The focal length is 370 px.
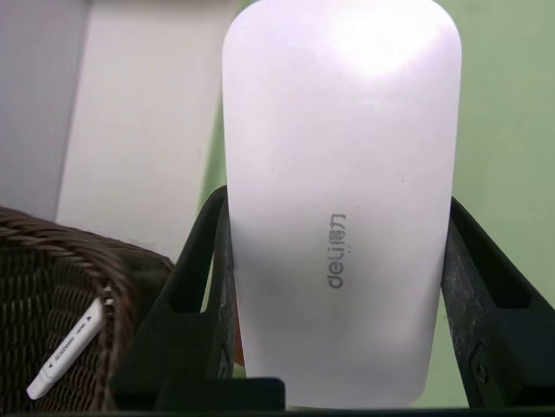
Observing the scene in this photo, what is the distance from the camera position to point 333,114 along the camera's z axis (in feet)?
0.408

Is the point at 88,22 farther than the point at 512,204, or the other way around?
the point at 88,22

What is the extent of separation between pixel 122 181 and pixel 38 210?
88 mm

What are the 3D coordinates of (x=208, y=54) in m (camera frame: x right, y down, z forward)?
(-0.052, -0.117, 0.289)

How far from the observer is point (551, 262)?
19.0cm

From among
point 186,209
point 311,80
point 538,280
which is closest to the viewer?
point 311,80

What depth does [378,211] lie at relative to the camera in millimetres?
129

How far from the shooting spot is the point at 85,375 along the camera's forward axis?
32.0 centimetres

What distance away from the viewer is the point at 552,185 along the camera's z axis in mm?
191

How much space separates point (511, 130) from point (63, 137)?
0.358 metres

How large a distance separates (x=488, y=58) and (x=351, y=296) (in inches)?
6.52

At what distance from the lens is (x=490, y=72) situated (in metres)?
0.205

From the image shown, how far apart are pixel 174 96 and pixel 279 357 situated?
22.8 cm

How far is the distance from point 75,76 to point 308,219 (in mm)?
308

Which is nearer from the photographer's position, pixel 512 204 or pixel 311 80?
pixel 311 80

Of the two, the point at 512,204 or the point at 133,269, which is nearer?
the point at 512,204

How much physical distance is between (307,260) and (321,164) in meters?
0.036

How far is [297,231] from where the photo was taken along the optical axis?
0.447ft

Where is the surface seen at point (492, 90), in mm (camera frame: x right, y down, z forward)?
(123, -67, 204)

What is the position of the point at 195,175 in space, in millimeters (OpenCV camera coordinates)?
(-62, -26, 293)

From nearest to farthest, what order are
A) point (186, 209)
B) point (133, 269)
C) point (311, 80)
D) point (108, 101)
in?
point (311, 80) < point (133, 269) < point (186, 209) < point (108, 101)

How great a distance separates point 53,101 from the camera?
0.333 meters

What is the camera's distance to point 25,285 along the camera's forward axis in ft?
1.075
